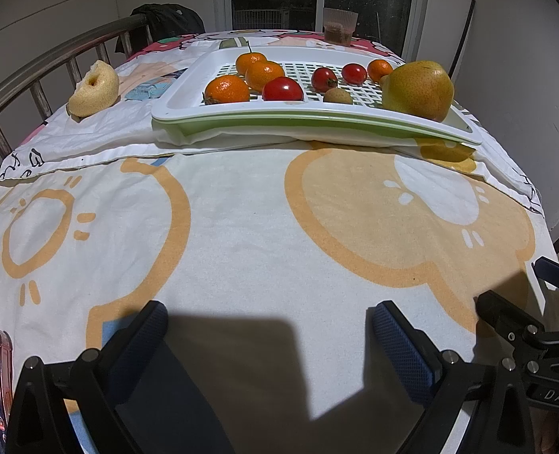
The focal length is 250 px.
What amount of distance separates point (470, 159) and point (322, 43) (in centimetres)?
40.2

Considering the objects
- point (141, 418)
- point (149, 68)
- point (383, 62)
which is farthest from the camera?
point (149, 68)

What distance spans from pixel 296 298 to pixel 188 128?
146mm

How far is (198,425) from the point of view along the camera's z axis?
2.94 inches

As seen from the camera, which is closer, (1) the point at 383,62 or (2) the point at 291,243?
(2) the point at 291,243

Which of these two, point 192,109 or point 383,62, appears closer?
point 192,109

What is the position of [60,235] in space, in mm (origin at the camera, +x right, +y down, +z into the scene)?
(-158, 5, 125)

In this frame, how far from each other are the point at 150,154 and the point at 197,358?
166 millimetres

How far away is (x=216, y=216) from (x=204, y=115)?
7.4cm

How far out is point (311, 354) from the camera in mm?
99

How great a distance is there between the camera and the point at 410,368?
0.068 m

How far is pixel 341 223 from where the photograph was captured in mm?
146

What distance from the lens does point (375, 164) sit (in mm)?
180

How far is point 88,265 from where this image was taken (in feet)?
0.385

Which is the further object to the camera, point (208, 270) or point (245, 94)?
point (245, 94)

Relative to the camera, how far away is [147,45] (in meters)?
0.637

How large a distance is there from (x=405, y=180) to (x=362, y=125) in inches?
2.11

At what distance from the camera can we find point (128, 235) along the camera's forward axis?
13.2 centimetres

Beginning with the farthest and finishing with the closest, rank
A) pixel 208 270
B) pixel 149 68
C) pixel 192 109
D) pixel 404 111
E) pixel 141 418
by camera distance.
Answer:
1. pixel 149 68
2. pixel 404 111
3. pixel 192 109
4. pixel 208 270
5. pixel 141 418

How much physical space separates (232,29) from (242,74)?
2060 mm

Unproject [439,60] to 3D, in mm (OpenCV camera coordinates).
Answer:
(1336, -1381, 1344)

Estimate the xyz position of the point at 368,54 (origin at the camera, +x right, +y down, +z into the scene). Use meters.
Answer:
(0.191, -0.367, 0.401)

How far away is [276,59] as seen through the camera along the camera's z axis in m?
0.318
